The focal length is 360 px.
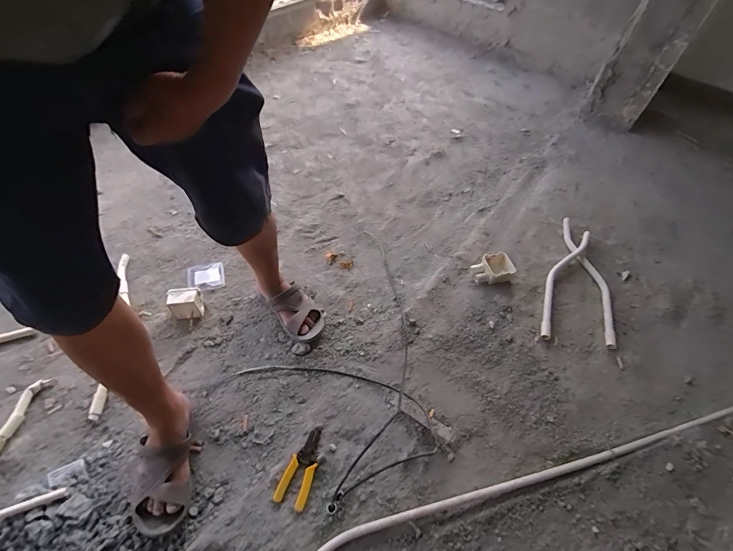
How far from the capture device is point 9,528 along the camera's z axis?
679mm

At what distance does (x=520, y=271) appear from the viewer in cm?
109.2

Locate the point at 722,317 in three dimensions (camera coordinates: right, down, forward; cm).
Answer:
(100.1, 11.8, 100.6)

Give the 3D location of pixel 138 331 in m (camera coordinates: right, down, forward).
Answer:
(-0.410, 0.101, 0.644)

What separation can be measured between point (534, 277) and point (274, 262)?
2.452 feet

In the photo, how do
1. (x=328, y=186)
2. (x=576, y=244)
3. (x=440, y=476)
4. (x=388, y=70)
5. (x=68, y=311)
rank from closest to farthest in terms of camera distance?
(x=68, y=311), (x=440, y=476), (x=576, y=244), (x=328, y=186), (x=388, y=70)

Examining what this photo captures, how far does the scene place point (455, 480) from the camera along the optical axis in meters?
0.760

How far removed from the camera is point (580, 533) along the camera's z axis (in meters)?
0.703

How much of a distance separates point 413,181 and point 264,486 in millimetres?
1152

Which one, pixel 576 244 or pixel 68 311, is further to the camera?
pixel 576 244

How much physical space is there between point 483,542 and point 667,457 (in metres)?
0.451

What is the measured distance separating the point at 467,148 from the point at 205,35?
1.346 meters

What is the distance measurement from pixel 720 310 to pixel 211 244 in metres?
1.529

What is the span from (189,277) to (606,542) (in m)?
1.176

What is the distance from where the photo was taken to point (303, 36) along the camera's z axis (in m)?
2.147

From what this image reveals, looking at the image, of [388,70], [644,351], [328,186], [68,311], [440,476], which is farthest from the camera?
[388,70]

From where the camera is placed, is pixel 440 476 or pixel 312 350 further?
pixel 312 350

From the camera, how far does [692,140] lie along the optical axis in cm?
146.1

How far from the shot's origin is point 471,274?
1.093 meters

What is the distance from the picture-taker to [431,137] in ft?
5.382

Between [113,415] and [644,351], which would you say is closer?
[113,415]

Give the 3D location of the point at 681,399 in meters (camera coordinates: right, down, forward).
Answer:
(0.753, 0.296, 0.856)

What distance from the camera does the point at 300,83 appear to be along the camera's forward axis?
6.168 ft
